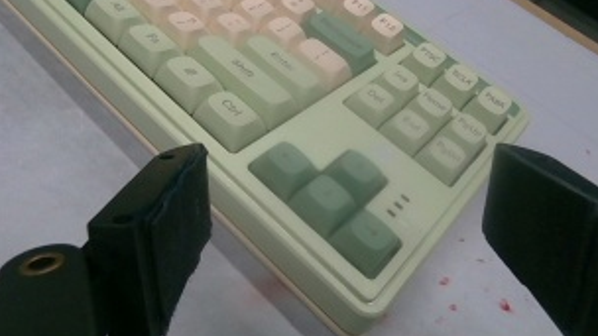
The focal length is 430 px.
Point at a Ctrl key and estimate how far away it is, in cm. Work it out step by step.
Position in the image: (227, 114)
Edge pixels: (208, 98), (251, 141)
Span in the image = sqrt((251 - 208)^2 + (141 - 98)^2) = 61 px
Real span: about 2.2 cm
Distance = focal length * real span / span in the image = 430 * 2.2 / 61 = 15.5 cm
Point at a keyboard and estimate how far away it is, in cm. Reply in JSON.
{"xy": [242, 56], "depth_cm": 17.9}
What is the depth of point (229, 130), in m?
0.154
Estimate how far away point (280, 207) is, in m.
0.145
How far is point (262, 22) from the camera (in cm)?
20.2
